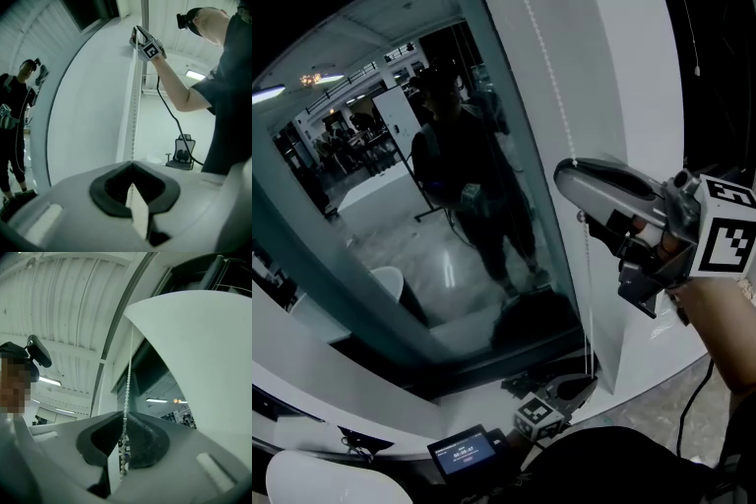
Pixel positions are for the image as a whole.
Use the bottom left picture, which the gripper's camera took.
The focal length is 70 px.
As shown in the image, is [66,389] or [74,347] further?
[66,389]

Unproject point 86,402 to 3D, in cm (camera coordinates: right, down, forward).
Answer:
(-176.5, 109.3, 302.3)

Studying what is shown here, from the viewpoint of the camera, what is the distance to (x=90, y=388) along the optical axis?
87.98 inches

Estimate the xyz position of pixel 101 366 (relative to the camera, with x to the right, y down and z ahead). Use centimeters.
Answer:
(-49.1, -24.2, 144.8)

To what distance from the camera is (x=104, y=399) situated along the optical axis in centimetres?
79.6

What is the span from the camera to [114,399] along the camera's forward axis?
835 millimetres

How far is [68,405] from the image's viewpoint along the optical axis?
126.63 inches

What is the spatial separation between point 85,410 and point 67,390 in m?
1.90

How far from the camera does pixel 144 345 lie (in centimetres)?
97.7

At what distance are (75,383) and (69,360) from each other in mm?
875

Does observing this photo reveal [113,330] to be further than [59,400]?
No

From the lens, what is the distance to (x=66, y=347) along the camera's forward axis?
3.659 ft

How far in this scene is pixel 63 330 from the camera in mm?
937

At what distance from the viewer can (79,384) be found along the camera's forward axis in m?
2.05

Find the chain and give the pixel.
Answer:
(128, 375)

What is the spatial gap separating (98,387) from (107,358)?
1.00 metres

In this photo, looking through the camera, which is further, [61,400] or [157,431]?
[61,400]

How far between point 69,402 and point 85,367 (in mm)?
2759
